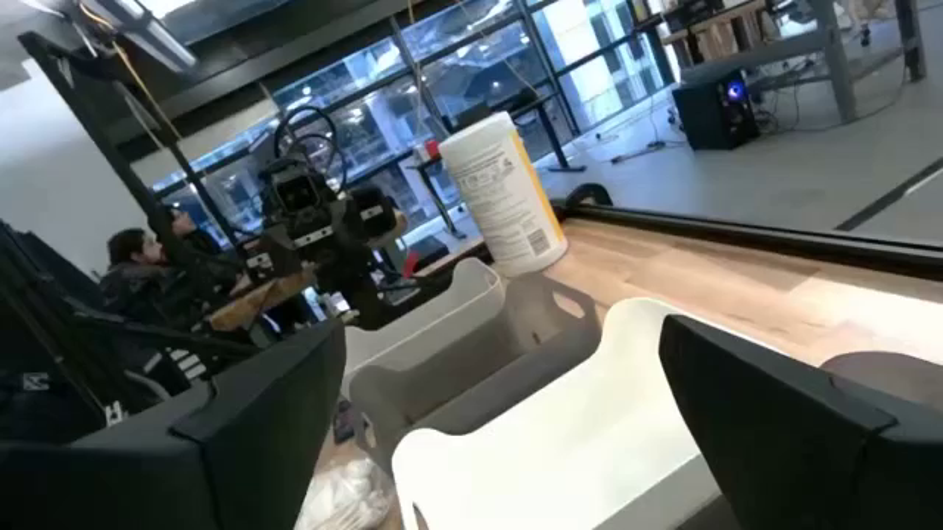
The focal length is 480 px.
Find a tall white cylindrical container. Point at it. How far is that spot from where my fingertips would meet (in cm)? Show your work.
Where the fingertips would meet: pixel (517, 346), depth ≈ 10.9 cm
Tall white cylindrical container: pixel (489, 167), depth ≈ 61.8 cm
Ahead = object depth − fingertip depth = 61.8 − 10.9 = 50.9 cm
Right of the fingertips ≈ 1.4 cm
Down from the fingertips ≈ -14.4 cm
Total distance = √(ahead² + right² + down²) = √(50.9² + 1.4² + (-14.4)²) = 52.9 cm
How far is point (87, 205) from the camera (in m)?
2.246
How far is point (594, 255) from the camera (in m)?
0.627
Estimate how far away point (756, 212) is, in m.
2.229
